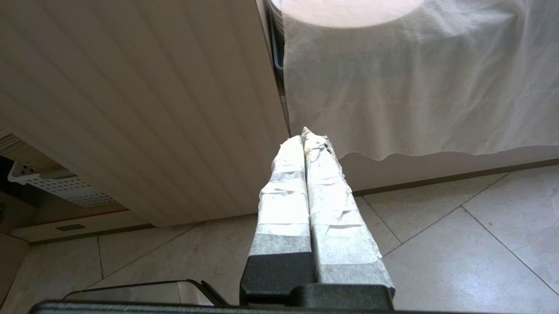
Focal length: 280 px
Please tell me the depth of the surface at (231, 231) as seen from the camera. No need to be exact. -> around 75 cm
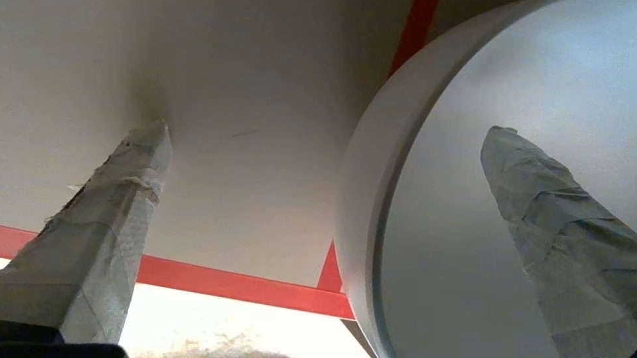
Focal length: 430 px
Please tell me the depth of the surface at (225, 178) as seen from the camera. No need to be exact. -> around 13 cm
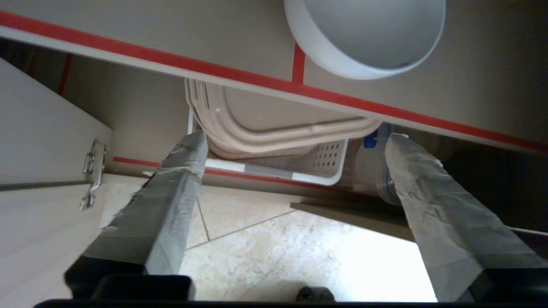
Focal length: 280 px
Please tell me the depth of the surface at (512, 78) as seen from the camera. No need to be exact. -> around 30 cm
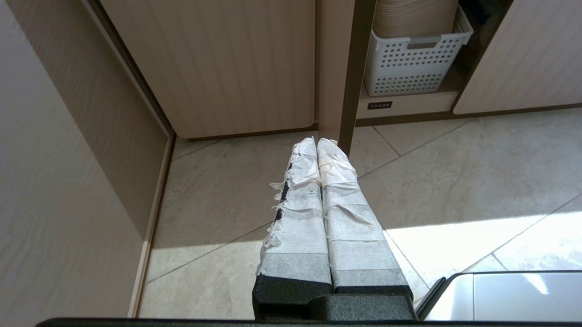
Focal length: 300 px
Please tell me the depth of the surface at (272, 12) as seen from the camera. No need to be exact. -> around 62 cm
